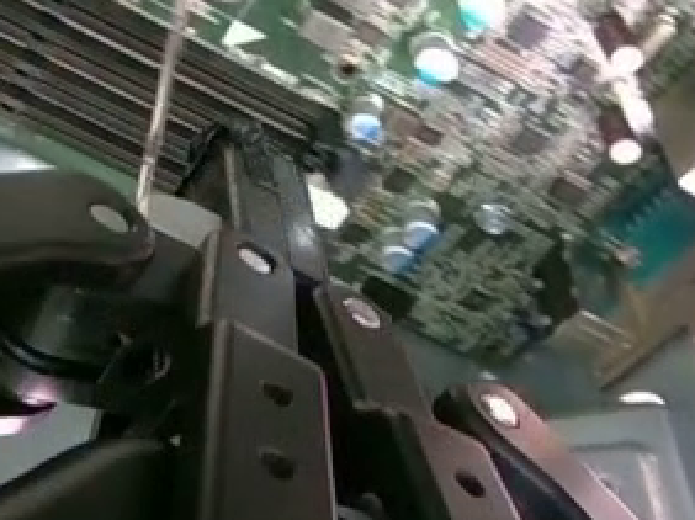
Input: camera to the spot at pixel <393, 126> distance pls
Report lengths in cm. Round it.
Output: 22 centimetres
Input: I want the one farther from the camera, the spot at pixel <503, 375> or the spot at pixel <89, 361>.
Output: the spot at pixel <503, 375>
Input: Estimate the distance from the camera to the spot at pixel <361, 452>. Report lengths in cm. Round it.
Output: 11 centimetres
Input: distance from camera to the spot at pixel <242, 282>, in cm? Round it.
Output: 12 centimetres
Input: What's the z-distance of the spot at pixel <210, 457> from the camera, in cm? Round it.
Output: 8 centimetres
Input: depth of the spot at pixel <198, 112>
Report lengths in cm. Round it.
Output: 22 centimetres
